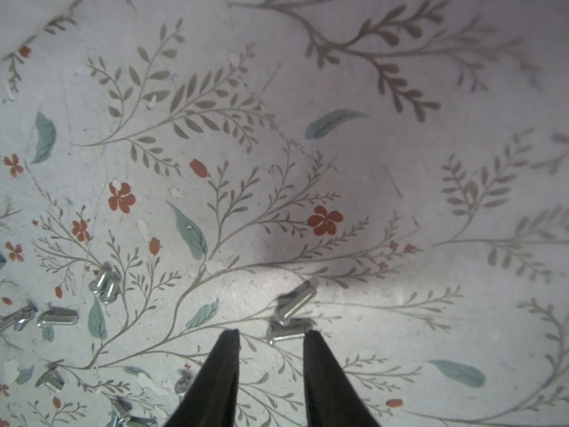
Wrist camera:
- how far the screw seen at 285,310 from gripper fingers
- The gap is 0.028 m.
